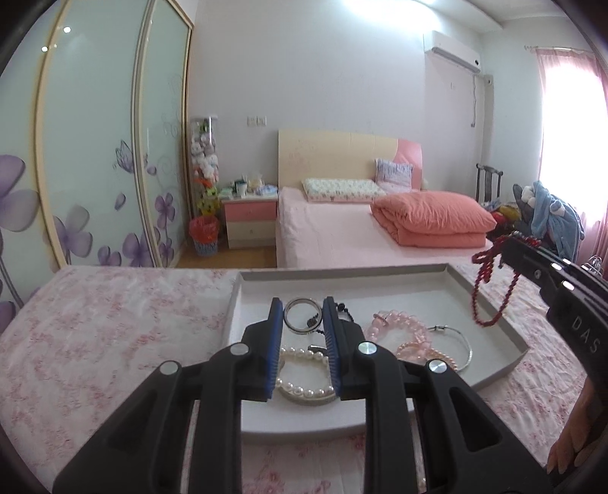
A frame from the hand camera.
- Find which of pixel [122, 252] and pixel [160, 98] lies farther from the camera.
A: pixel [160, 98]
B: pixel [122, 252]
- A
- Find which of pixel [370, 142] and pixel [171, 236] lies farther from the camera.
A: pixel [370, 142]
B: pixel [171, 236]
- A
- Find which of pixel [204, 304] and pixel [229, 78] lies farther from the camera.
A: pixel [229, 78]
B: pixel [204, 304]
- A
